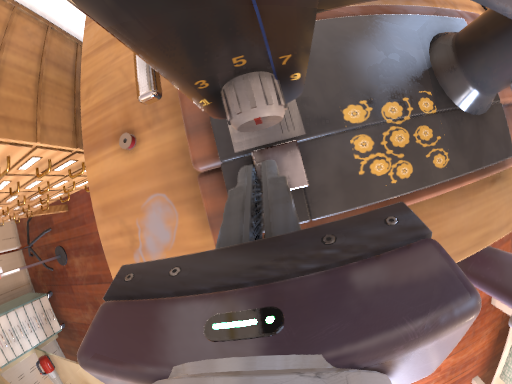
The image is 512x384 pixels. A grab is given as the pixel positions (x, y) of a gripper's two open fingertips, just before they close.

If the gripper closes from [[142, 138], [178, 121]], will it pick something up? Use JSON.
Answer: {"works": false, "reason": "misses"}

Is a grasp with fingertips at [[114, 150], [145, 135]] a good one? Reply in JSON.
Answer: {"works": true}

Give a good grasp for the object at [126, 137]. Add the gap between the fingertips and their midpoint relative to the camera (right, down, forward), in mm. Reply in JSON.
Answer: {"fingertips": [[125, 157], [133, 125]], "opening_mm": 41, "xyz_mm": [-162, -65, 270]}

